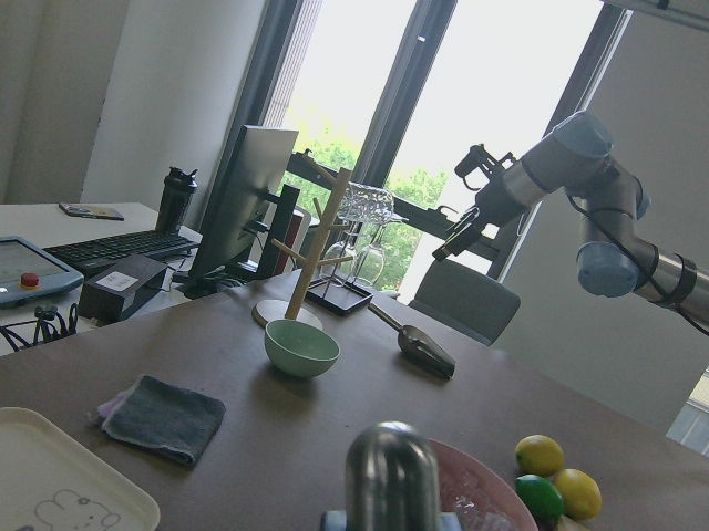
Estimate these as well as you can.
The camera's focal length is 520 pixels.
Query: Distance from the spot at (189, 454) to the spot at (139, 222)? Use mm. No need to be exact.
Result: My estimate is 1140 millimetres.
Query: Which is closer to the camera if you compare the spot at (168, 445) and the spot at (215, 238)?
Result: The spot at (168, 445), by the look of it.
Query: How far from the camera would you say the spot at (99, 137) is? Use mm. No need to be exact.
Result: It's 2222 millimetres away.
